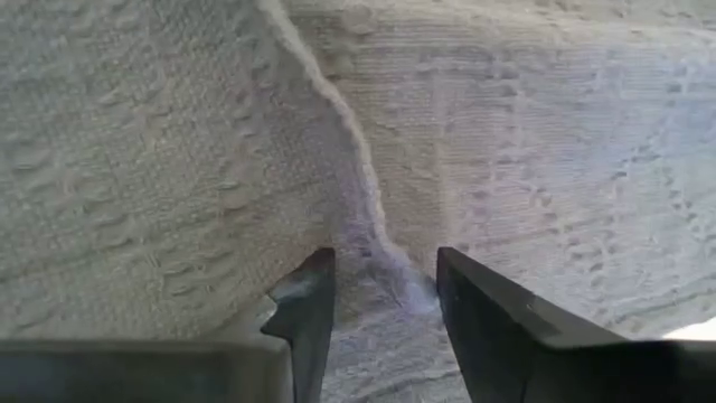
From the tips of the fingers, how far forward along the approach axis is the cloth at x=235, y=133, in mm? 6
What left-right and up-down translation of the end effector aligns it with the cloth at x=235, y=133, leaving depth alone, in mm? 45 to the left, 38 up
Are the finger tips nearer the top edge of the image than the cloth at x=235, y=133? no
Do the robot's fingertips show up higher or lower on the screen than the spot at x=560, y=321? higher
